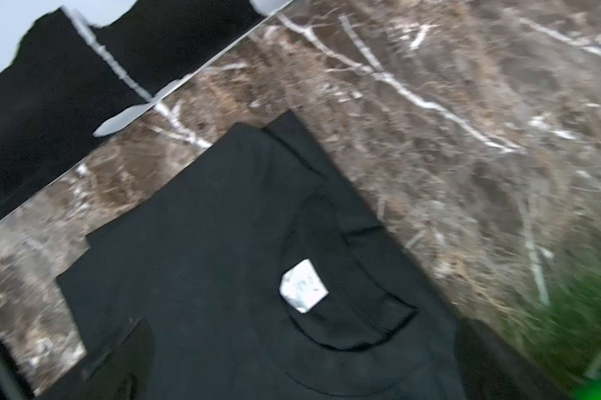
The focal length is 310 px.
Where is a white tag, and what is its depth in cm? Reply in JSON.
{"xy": [302, 289], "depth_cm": 24.6}
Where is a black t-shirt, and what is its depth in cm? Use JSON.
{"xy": [345, 371], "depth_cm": 22.6}
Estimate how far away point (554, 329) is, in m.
0.263
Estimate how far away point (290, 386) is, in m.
0.220
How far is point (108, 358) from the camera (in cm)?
7.5
